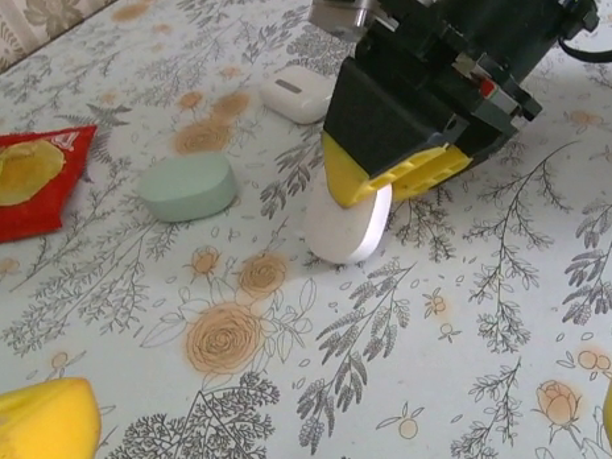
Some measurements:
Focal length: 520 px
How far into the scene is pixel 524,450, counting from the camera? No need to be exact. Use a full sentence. Along the camera's viewing axis, pixel 524,450 is 0.21 m out.
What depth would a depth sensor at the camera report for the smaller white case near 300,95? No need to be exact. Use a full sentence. The scene depth at the smaller white case near 300,95 is 0.37 m.
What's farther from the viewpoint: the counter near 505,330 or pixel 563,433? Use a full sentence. Comparing how far the counter near 505,330 and pixel 563,433 are from the camera, the farther is the counter near 505,330.
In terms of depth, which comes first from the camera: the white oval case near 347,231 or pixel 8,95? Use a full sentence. Depth-wise, of the white oval case near 347,231 and pixel 8,95, the nearer is the white oval case near 347,231.
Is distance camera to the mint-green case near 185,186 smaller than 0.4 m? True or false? true
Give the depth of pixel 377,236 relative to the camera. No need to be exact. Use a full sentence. The z-distance from the camera to pixel 377,236 is 0.27 m.
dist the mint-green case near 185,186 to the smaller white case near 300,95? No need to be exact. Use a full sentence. In the real scene, the mint-green case near 185,186 and the smaller white case near 300,95 are separated by 0.11 m, point to point.
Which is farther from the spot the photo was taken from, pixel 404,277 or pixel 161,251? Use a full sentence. For pixel 404,277 versus pixel 161,251, the deeper object is pixel 161,251.
